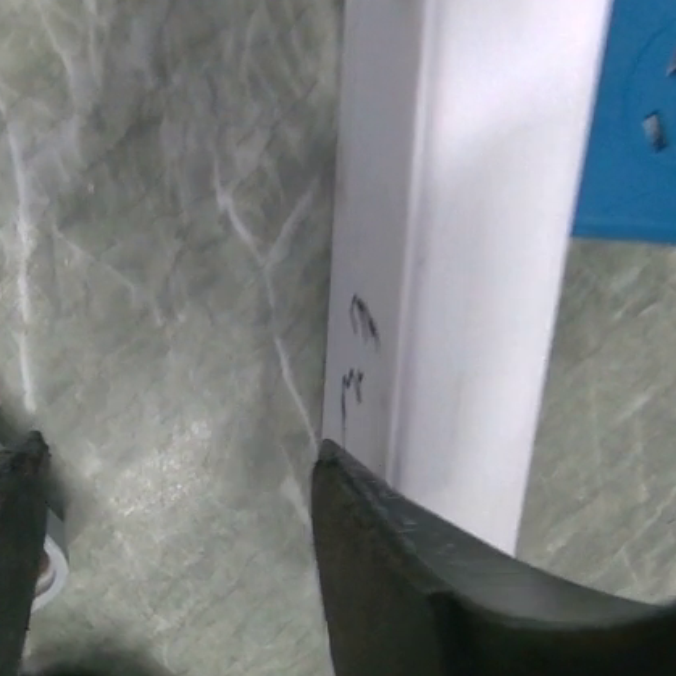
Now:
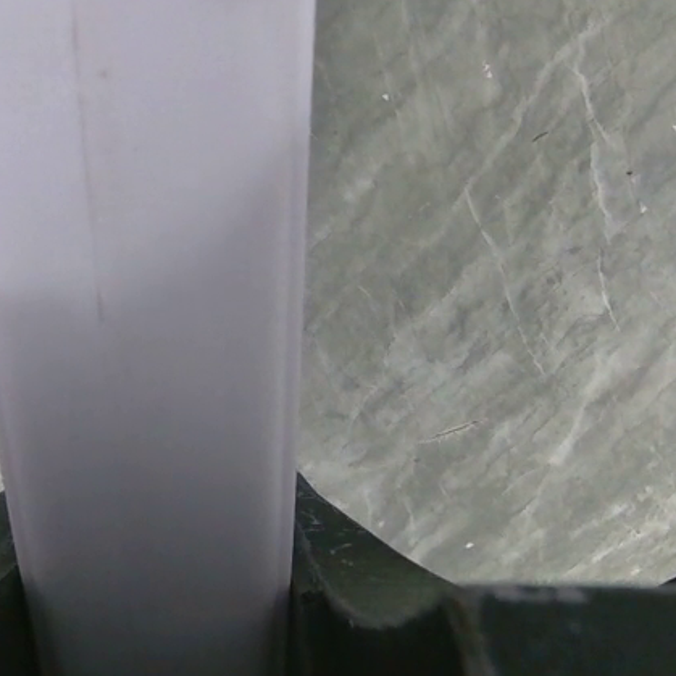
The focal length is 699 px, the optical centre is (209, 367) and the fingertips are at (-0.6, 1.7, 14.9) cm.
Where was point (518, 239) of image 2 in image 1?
[653, 577]
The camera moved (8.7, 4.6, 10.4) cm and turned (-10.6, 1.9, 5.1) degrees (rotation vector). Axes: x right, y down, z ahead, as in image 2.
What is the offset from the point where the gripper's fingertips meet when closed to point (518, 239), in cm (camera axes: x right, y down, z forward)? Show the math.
Match in image 1: (653, 577)
Lens distortion: small
Corrected for the turn = (653, 577) rotated by (10.6, -1.9, -5.1) degrees = (618, 403)
Parallax in y = 403 - 239 = 164 px
Pixels from centre = 403 - 367 = 36 px
Depth = (focal length · move down - pixels from centre · move ahead) / parallax = (699 · 4.6 - 36 · 10.4) / 164 = (3215.4 - 374.4) / 164 = 2841 / 164 = 17.3 cm
Right of the camera = (x - centre x) · depth / focal length = (518 - 209) · 17.3 / 699 = 7.6 cm
Down from the camera = (y - centre y) · depth / focal length = (239 - 367) · 17.3 / 699 = -3.2 cm
From the fingertips = (right, down, depth) - fingertips = (7.6, -3.2, 17.3) - (-0.6, 1.7, 14.9) = (8.2, -4.9, 2.4) cm
Would the fingertips close on that exact spot? no
